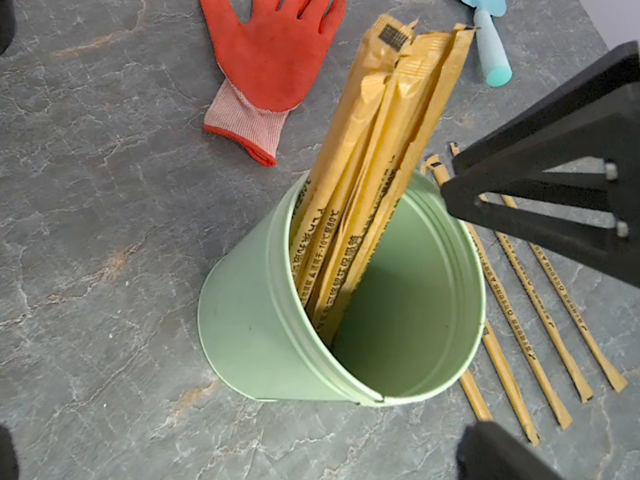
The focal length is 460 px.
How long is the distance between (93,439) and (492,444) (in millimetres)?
258

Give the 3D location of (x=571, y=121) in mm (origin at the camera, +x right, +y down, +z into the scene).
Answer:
(79, -37, 166)

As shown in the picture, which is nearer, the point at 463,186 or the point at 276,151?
the point at 463,186

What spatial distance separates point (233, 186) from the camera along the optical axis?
36.7 cm

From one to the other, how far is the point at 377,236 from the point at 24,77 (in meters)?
0.289

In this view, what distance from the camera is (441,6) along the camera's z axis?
0.559 metres

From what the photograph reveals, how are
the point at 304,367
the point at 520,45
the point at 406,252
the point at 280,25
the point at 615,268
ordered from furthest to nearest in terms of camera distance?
the point at 520,45 > the point at 280,25 > the point at 406,252 > the point at 304,367 > the point at 615,268

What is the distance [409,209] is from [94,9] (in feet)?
1.016

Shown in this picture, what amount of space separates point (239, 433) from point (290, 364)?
5.26 inches

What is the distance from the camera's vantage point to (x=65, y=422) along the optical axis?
0.269m

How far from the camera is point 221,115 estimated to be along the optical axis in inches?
14.62

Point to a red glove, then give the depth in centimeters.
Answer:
(269,45), 41.2 centimeters

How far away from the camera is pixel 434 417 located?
393 millimetres

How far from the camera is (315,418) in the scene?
13.66 inches

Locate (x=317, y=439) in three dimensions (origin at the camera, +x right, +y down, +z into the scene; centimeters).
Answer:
(-0.6, 12.8, 34.4)

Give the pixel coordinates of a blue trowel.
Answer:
(484,11)

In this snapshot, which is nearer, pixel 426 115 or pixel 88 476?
pixel 426 115

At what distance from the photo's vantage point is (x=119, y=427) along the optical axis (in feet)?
0.930

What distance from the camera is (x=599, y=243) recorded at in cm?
17.4
